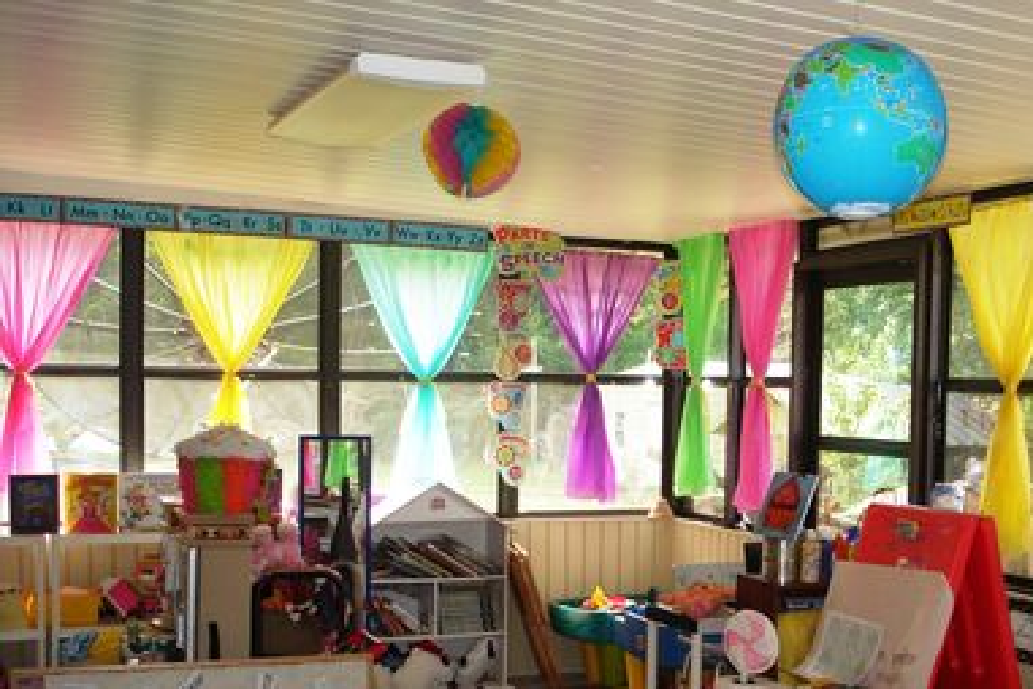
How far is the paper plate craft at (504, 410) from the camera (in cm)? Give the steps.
Endpoints: (507, 382), (507, 431)
Physical size ≈ 27.6 cm
Apparent size = 431 - 382 = 49 px
Focal length ≈ 1320 px
Distance = focal length · physical size / apparent size = 1320 · 27.6 / 49 = 743.5 cm
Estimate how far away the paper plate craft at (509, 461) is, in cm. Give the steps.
Endpoints: (511, 432), (511, 484)
Physical size ≈ 29.5 cm
Apparent size = 484 - 432 = 52 px
Distance = focal length · physical size / apparent size = 1320 · 29.5 / 52 = 748.8 cm
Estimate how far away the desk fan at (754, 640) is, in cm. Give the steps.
Endpoints: (750, 609), (750, 678)
Physical size ≈ 26.2 cm
Apparent size = 678 - 609 = 69 px
Distance = focal length · physical size / apparent size = 1320 · 26.2 / 69 = 501.2 cm
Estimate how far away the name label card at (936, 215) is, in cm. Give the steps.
Endpoints: (890, 219), (971, 208)
Physical size ≈ 35.1 cm
Apparent size = √((971 - 890)² + (219 - 208)²) = 82 px
Distance = focal length · physical size / apparent size = 1320 · 35.1 / 82 = 565.0 cm
